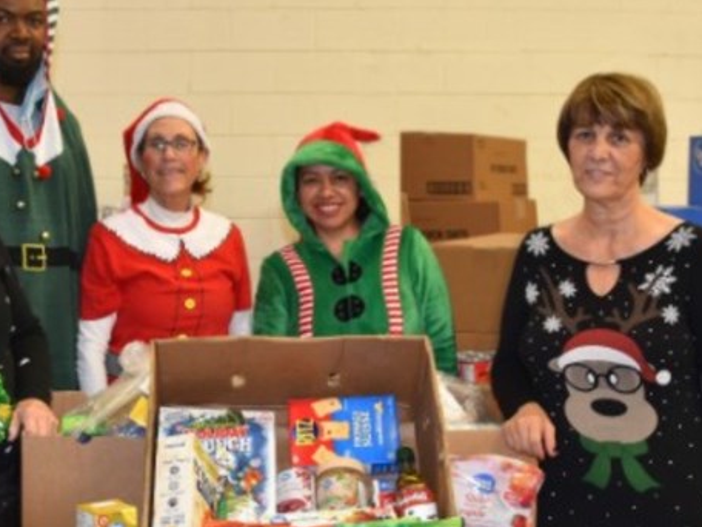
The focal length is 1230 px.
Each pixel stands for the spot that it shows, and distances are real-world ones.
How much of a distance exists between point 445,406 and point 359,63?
3.31m

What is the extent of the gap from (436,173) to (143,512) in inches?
128

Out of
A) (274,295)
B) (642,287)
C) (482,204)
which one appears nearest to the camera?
(642,287)

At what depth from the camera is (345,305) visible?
2802mm

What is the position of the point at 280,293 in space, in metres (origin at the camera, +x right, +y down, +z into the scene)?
(-0.16, 0.07, 2.82)

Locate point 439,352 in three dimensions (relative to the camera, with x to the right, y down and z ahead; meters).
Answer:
(0.20, 0.20, 2.82)

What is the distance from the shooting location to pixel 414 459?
2.09m

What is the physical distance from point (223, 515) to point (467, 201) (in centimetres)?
310

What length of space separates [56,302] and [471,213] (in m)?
2.29

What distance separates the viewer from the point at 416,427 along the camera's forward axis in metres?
2.17

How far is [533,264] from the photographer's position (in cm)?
218

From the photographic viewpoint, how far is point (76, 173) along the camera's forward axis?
9.85 feet

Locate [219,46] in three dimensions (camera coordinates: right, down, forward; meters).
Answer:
(-0.56, -0.92, 5.28)

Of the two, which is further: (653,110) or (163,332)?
(163,332)

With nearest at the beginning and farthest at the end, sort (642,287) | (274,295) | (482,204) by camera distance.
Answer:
(642,287), (274,295), (482,204)

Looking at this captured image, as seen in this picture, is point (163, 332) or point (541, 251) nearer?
point (541, 251)

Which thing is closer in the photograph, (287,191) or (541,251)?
(541,251)

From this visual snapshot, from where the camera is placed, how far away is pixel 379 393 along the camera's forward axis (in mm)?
2205

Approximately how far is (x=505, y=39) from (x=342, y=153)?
2.88 m

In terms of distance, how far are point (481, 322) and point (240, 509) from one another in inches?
91.2

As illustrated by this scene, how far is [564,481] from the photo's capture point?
6.94 feet

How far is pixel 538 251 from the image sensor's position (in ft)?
7.15

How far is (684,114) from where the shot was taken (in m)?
5.68
